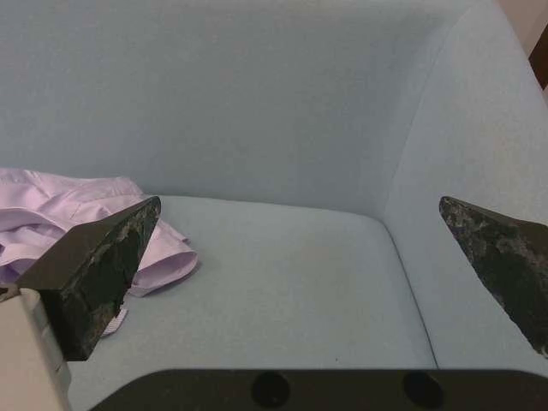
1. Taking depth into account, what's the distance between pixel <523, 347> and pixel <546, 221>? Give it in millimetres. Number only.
105
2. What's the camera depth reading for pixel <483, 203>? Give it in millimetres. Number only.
326
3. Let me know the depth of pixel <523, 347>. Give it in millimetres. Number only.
273
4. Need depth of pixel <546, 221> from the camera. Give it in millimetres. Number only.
262
